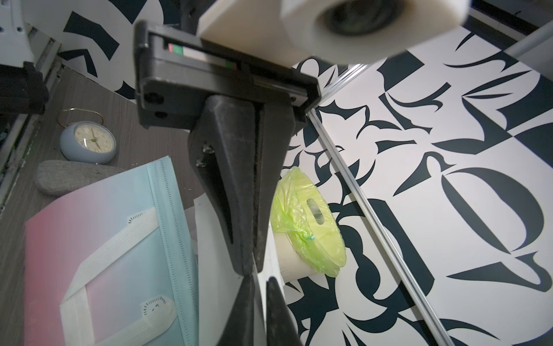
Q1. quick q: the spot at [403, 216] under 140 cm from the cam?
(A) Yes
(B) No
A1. A

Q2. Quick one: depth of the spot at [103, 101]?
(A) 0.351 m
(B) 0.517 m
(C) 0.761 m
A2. B

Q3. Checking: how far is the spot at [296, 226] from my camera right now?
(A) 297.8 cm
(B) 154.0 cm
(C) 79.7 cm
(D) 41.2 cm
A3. D

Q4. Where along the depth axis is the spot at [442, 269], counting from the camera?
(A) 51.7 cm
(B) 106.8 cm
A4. A

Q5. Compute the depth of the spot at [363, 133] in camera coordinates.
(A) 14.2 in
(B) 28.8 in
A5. B

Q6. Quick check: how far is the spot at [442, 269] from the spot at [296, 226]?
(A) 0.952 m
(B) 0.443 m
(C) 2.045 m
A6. B

